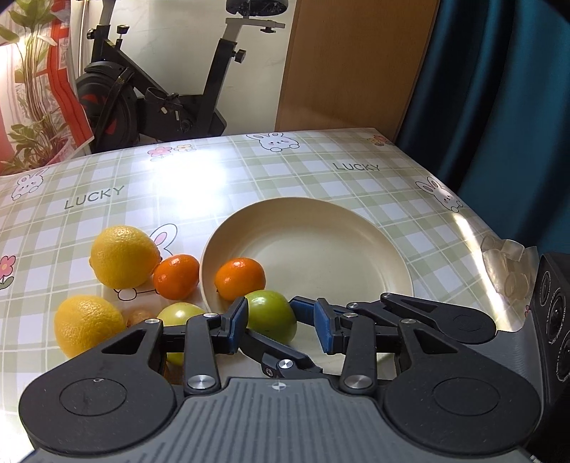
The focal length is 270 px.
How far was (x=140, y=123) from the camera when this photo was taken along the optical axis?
0.995 m

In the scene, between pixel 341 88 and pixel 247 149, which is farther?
pixel 341 88

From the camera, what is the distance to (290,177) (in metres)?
0.377

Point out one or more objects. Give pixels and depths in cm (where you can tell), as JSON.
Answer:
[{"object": "wooden panel", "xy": [356, 64], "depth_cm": 50.0}, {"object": "dark blue curtain", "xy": [499, 107]}, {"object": "exercise bike", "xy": [160, 93], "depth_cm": 74.7}, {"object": "green fruit", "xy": [271, 313], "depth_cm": 15.5}, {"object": "checked tablecloth", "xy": [303, 164], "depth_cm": 41.0}, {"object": "cream plate", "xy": [321, 249], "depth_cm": 28.0}]

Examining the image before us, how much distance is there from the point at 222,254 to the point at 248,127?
1213 millimetres

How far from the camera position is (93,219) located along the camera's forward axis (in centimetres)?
27.0

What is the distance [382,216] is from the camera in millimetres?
344

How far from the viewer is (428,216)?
1.193 feet

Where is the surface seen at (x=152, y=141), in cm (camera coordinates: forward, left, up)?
(107.8, 58.7, 46.0)

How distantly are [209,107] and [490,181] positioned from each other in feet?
3.097

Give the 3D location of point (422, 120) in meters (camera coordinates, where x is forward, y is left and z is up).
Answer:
(0.529, -0.346, 0.290)

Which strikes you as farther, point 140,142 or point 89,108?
point 140,142

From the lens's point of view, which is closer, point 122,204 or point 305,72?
point 122,204

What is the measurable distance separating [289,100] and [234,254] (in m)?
0.499

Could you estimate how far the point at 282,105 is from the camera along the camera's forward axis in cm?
60.9

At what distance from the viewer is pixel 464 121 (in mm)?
429

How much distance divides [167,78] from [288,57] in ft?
2.969

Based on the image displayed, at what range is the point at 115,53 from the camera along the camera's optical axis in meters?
0.726
